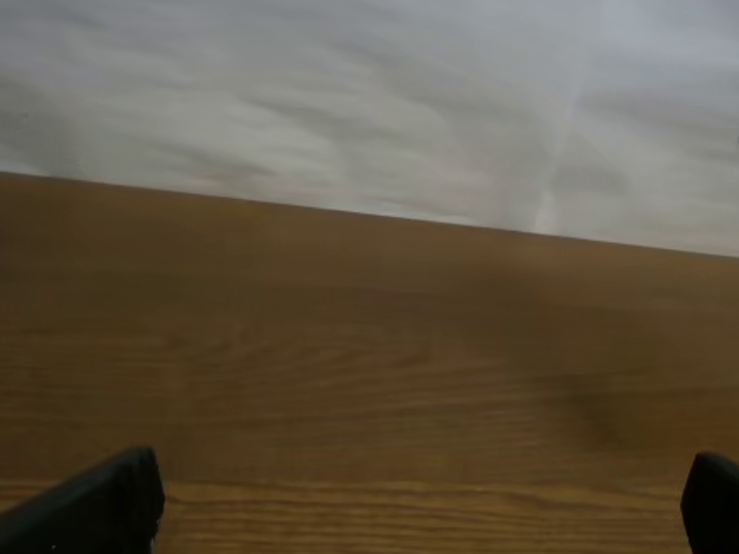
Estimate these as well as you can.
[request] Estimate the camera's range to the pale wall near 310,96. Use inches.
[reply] 23 inches
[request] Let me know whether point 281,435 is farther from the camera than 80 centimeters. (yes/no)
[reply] no
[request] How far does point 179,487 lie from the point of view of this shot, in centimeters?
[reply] 30 centimeters
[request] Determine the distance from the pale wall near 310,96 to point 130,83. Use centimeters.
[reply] 18 centimeters
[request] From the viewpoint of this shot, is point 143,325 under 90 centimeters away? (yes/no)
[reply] yes
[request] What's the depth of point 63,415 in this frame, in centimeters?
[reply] 33 centimeters
